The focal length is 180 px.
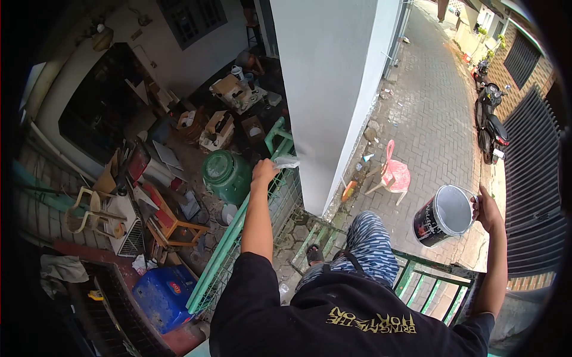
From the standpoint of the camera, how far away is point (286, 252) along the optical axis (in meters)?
2.158

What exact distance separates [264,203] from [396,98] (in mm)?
3778

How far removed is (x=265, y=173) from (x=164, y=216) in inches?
69.22

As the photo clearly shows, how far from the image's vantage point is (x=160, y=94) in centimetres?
223.8

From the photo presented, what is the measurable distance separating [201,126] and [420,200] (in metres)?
3.227

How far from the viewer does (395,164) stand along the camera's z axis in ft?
6.579

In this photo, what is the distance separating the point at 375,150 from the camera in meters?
2.598

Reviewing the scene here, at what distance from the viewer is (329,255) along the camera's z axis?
2128mm

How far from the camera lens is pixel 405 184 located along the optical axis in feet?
6.261

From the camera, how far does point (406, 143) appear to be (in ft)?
8.629

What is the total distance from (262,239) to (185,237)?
7.797 ft

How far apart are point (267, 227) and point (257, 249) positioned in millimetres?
77

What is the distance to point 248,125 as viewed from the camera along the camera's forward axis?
2.697 meters

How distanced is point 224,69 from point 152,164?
2.109 metres

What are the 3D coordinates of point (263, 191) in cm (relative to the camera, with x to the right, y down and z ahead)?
(-8.5, 5.2, 53.1)

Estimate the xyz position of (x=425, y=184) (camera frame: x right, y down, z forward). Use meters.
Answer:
(2.033, 0.157, 2.273)

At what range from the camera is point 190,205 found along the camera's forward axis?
2425 mm

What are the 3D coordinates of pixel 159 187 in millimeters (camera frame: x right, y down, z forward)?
(-1691, 170, 1870)
